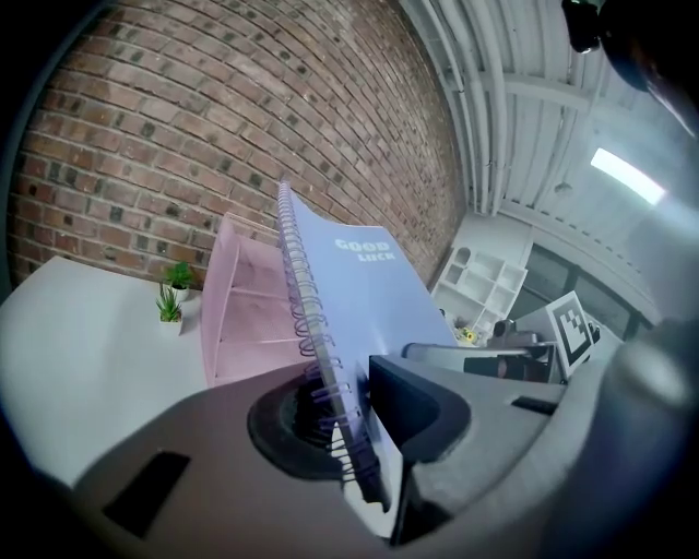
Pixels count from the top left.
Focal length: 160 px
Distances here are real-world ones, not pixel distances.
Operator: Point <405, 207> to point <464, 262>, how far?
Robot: 1.510 m
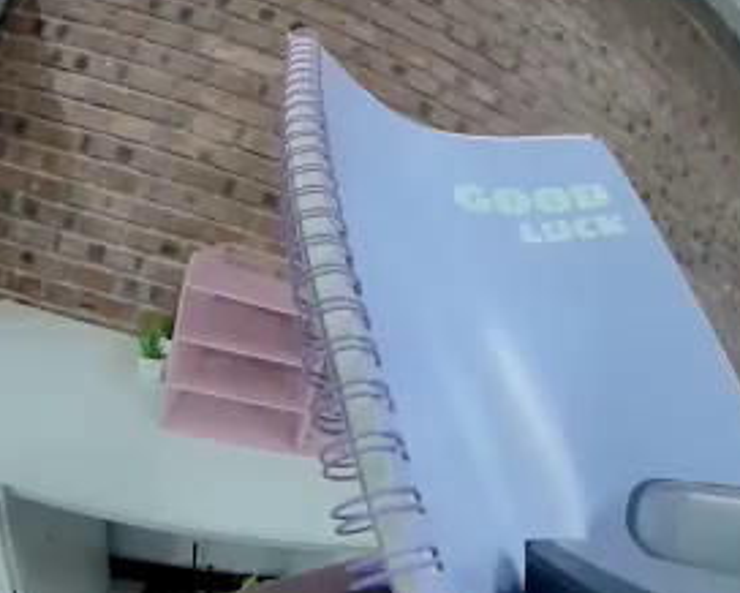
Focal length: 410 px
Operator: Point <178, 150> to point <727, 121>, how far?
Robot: 1.891 m
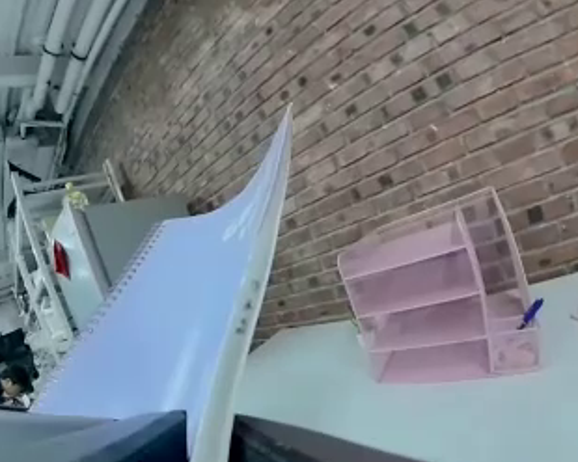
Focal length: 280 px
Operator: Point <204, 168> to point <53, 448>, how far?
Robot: 1.253 m
